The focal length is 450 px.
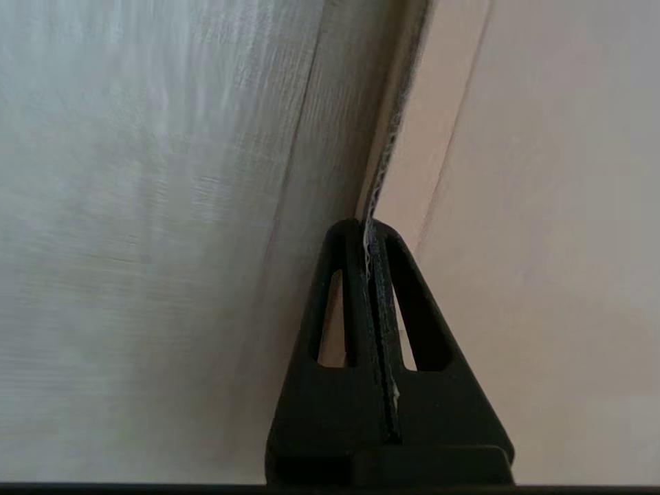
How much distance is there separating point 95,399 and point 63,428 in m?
0.016

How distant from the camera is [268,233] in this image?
0.582 ft

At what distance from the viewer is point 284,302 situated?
186 mm

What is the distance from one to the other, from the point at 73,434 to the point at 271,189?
0.407 feet

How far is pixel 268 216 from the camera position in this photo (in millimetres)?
175

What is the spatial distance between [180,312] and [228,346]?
0.082 ft

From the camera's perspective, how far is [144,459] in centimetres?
18.3

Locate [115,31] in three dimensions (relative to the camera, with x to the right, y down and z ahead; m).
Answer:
(-0.066, -0.067, 0.135)

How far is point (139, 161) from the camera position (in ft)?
0.494

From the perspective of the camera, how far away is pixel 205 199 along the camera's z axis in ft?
0.539

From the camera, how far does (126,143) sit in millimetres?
147

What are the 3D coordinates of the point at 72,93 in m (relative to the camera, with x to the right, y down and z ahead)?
(-0.080, -0.048, 0.137)

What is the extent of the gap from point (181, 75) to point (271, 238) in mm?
67

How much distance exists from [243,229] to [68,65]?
0.255 ft

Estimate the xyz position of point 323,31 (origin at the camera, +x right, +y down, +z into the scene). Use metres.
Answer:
(-0.002, -0.075, 0.155)

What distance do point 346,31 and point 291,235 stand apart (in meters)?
0.078

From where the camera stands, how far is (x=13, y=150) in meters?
0.137

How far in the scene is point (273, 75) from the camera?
0.157 m
